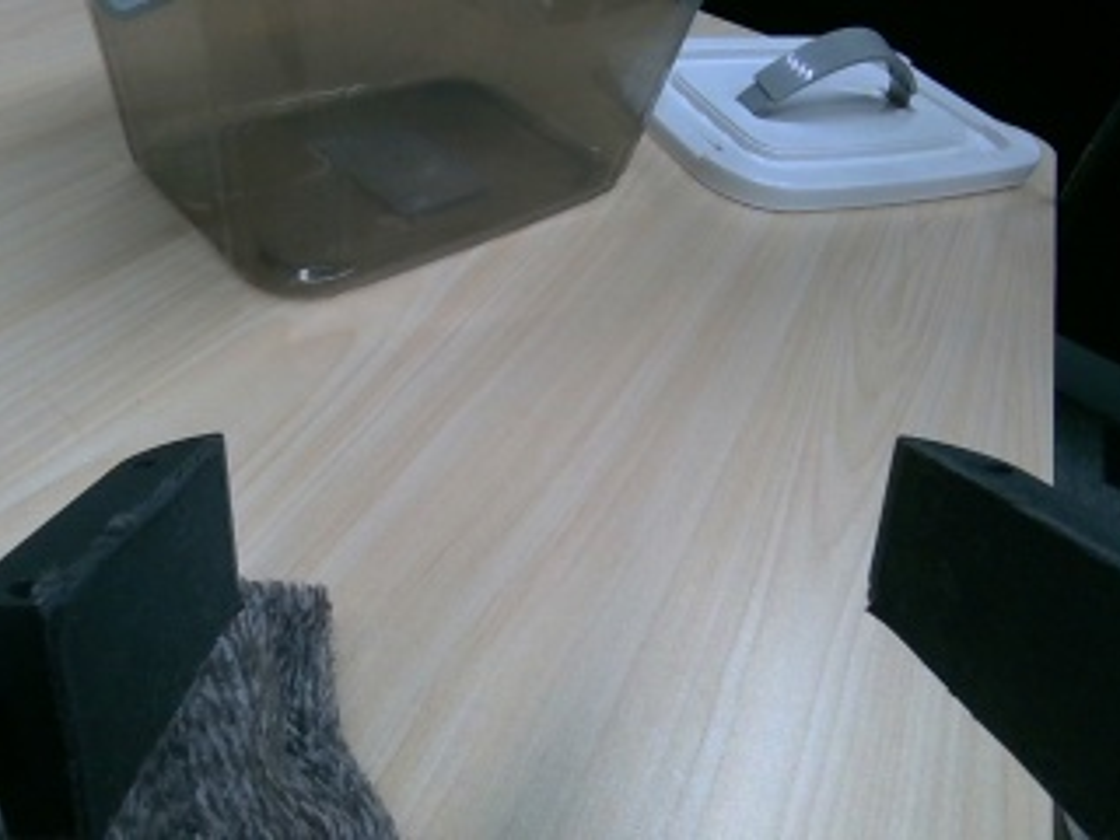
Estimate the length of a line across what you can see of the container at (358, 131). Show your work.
Physical size ~ 20.5 cm
Edges: (131, 147), (631, 147)
Size in pixels = 631 - 131 = 500 px
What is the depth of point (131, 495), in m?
0.07
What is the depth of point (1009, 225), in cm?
39.8
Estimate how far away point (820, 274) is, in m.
0.34
